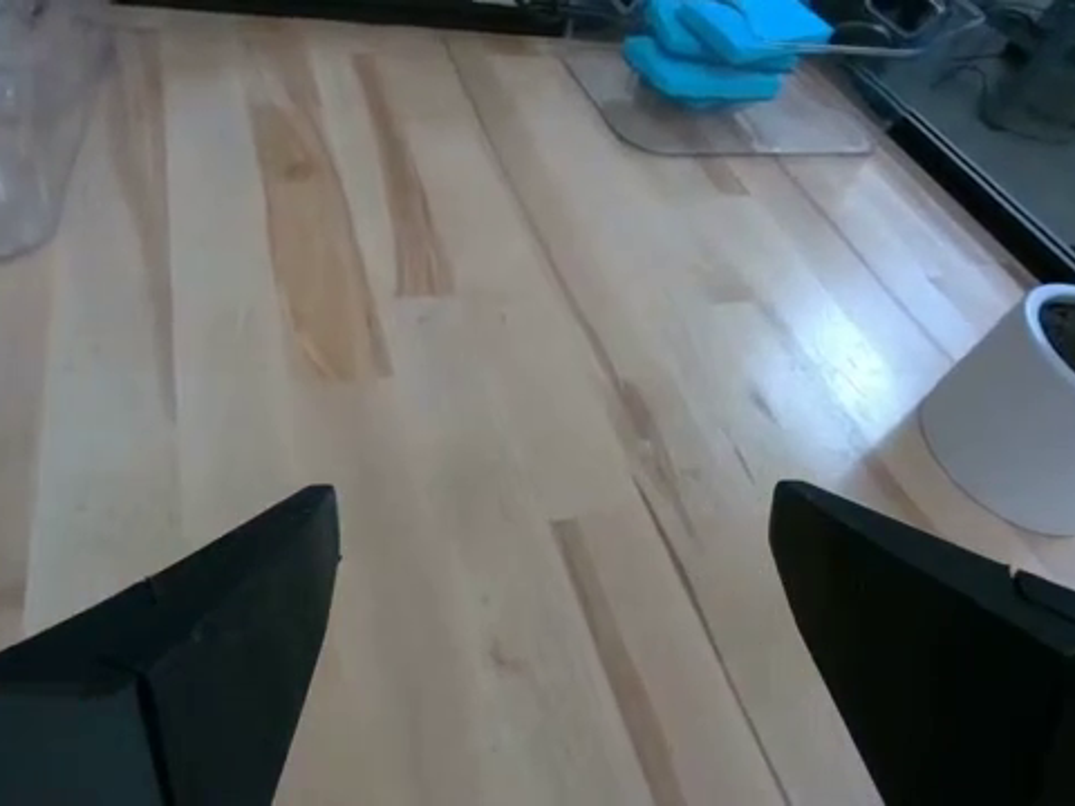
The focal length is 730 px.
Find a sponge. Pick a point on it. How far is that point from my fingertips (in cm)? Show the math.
Where the fingertips would meet: at (576, 527), depth ≈ 10.9 cm
Sponge: at (695, 81), depth ≈ 48.8 cm
Forward = object depth - fingertip depth = 48.8 - 10.9 = 37.9 cm
Right of the fingertips ≈ 11.7 cm
Down from the fingertips ≈ -23.5 cm
Total distance = √(forward² + right² + down²) = √(37.9² + 11.7² + (-23.5)²) = 46.1 cm
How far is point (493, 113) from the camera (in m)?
0.467
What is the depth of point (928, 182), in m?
0.535
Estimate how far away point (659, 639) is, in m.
0.259
